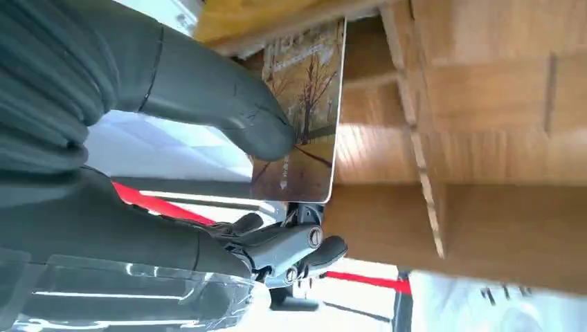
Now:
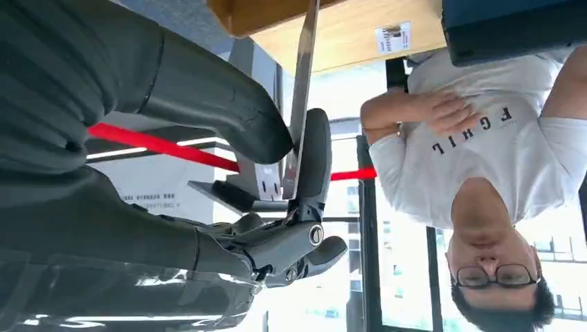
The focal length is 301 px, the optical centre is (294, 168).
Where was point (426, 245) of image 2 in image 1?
out of view
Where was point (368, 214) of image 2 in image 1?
[402, 318]
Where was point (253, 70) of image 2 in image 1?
hidden
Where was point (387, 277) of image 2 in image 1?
out of view
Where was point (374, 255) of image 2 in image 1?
out of view
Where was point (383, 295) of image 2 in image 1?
out of view
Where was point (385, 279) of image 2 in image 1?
out of view
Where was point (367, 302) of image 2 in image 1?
out of view
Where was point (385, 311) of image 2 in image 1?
out of view
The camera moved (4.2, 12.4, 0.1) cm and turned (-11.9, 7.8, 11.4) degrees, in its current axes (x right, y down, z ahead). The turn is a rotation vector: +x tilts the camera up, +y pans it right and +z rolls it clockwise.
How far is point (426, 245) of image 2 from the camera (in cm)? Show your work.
Same point in image 1: out of view, so can't triangulate
Depth ≈ 299.4 cm
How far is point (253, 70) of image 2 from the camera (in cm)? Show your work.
Same point in image 1: hidden, so can't triangulate
Depth ≈ 131.2 cm
